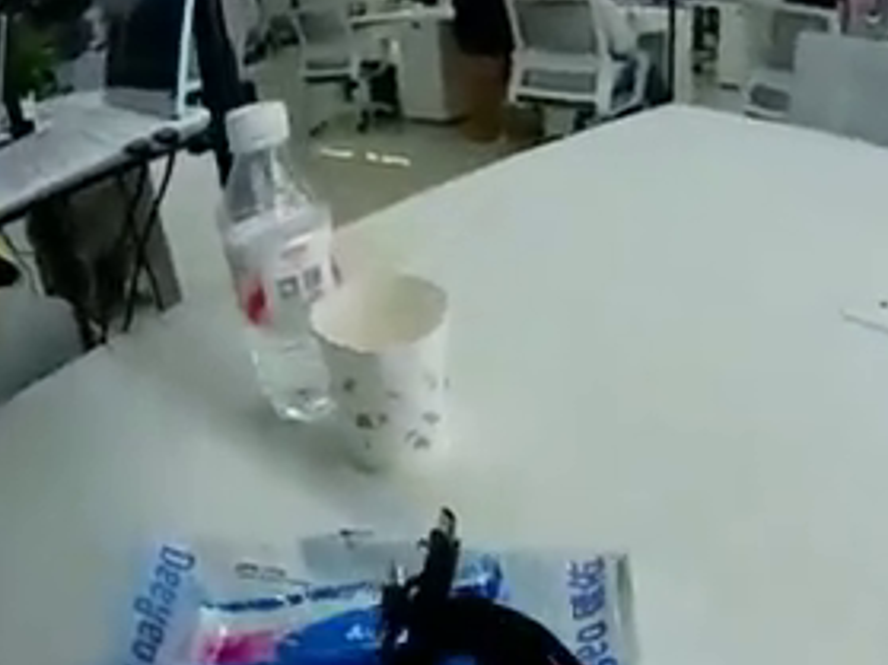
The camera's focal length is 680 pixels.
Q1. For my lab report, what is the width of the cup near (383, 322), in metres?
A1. 0.052

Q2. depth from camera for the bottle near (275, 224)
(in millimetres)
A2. 314

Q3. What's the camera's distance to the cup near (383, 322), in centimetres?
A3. 34.1

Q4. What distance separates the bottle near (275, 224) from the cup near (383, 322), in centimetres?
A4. 7.5

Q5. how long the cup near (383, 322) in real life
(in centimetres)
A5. 9.8

